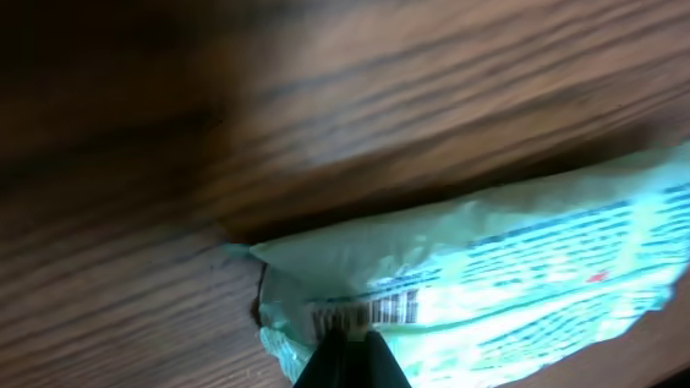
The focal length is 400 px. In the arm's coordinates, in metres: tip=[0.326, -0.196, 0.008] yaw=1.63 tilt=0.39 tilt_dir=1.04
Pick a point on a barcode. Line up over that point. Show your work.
Barcode: pixel (349, 317)
Going straight down, the gripper lands at: (325, 297)
Gap right in the image: about 0.002 m
Gap up in the image: about 0.010 m, ignoring height (the point only appears below the landing spot because of the viewpoint)
Image right, in the arm's axes = (cos(yaw), sin(yaw)) = (cos(1.63), sin(1.63)) = (-0.059, 0.998)
Image up, in the arm's axes = (-sin(yaw), cos(yaw)) = (-0.998, -0.059)
Move = gap right * image right + gap up * image up = 0.002 * (-0.059, 0.998) + 0.010 * (-0.998, -0.059) = (-0.010, 0.001) m
New position = tip + move = (0.326, -0.196) + (-0.010, 0.001) = (0.316, -0.195) m
Length of the move = sqrt((-0.010)^2 + 0.001^2) = 0.010 m
Lined up before moving (within 0.02 m)? 0.010 < 0.02, so yes
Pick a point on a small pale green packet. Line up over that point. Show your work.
Small pale green packet: pixel (503, 276)
Going straight down, the gripper lands at: (325, 297)
Gap right in the image: about 0.038 m
Gap up in the image: about 0.016 m
Image right, in the arm's axes = (cos(yaw), sin(yaw)) = (cos(1.63), sin(1.63)) = (-0.059, 0.998)
Image up, in the arm's axes = (-sin(yaw), cos(yaw)) = (-0.998, -0.059)
Move = gap right * image right + gap up * image up = 0.038 * (-0.059, 0.998) + 0.016 * (-0.998, -0.059) = (-0.018, 0.037) m
New position = tip + move = (0.326, -0.196) + (-0.018, 0.037) = (0.308, -0.159) m
Length of the move = sqrt((-0.018)^2 + 0.037^2) = 0.041 m
Lined up before moving (within 0.02 m)? 0.041 >= 0.02, so no
